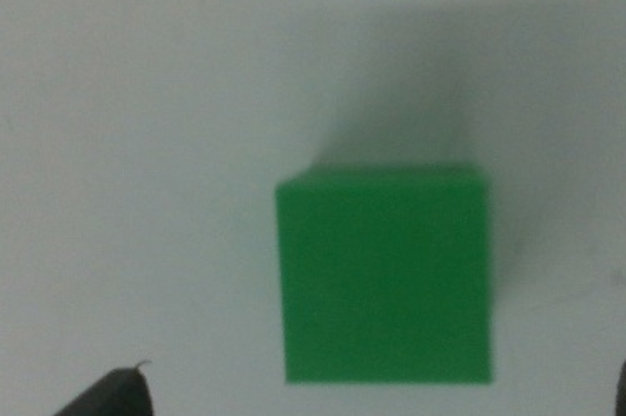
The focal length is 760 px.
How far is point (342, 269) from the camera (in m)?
0.180
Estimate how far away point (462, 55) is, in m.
0.215
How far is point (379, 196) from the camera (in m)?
0.177
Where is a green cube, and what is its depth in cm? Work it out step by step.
Position in the image: (384, 251)
Opposite edges: (281, 278), (487, 273)
Apparent size = √((487 − 281)² + (278 − 273)²) = 206 px
Physical size ≈ 5.1 cm
Depth = focal length × physical size / apparent size = 760 × 5.1 / 206 = 18.8 cm
